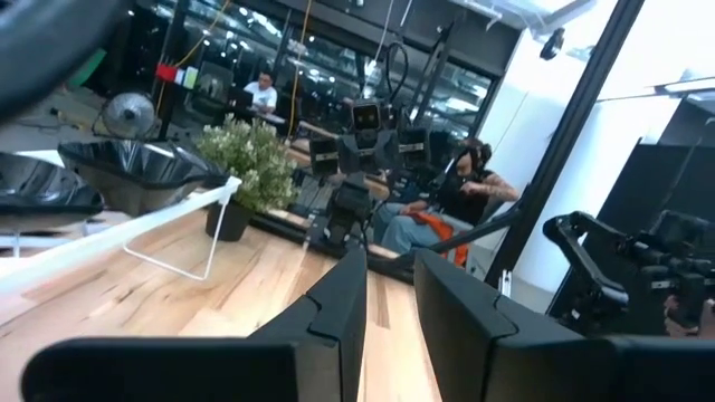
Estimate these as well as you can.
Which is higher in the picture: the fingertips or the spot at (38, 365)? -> the fingertips
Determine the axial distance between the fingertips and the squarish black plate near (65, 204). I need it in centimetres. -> 11.1
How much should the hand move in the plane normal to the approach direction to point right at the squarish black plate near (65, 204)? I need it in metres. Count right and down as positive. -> (-0.193, 0.020)
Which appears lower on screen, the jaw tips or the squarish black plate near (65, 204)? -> the jaw tips
